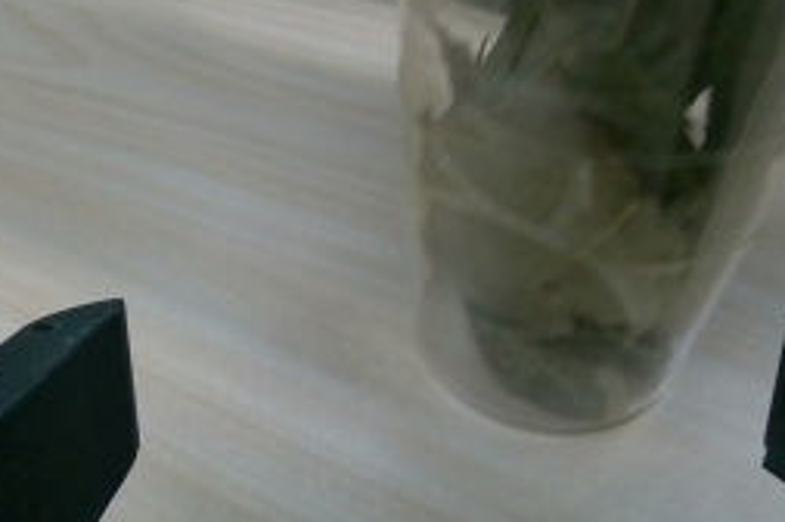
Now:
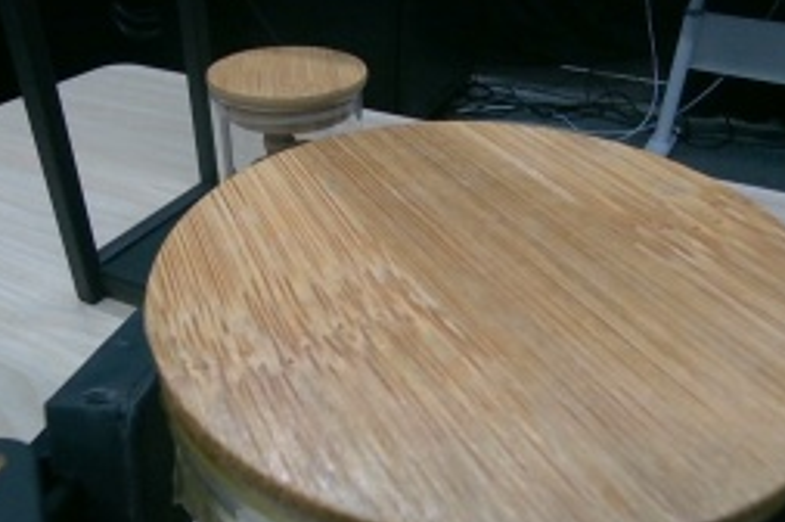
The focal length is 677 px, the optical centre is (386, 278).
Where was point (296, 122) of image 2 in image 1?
out of view
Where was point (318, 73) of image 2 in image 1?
out of view
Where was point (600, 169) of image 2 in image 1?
out of view
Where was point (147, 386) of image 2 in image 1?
on the gripper
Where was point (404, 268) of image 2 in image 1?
out of view
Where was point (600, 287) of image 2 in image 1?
out of view
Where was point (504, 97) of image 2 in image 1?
out of view
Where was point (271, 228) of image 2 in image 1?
out of view
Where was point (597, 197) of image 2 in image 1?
out of view
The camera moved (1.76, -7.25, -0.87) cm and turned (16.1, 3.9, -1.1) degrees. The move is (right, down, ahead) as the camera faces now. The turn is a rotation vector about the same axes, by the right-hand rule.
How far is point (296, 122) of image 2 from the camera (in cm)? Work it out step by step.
Same point in image 1: out of view, so can't triangulate
Depth by eye: about 26.6 cm
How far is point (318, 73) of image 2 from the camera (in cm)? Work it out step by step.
Same point in image 1: out of view, so can't triangulate
Depth by eye: about 28.3 cm
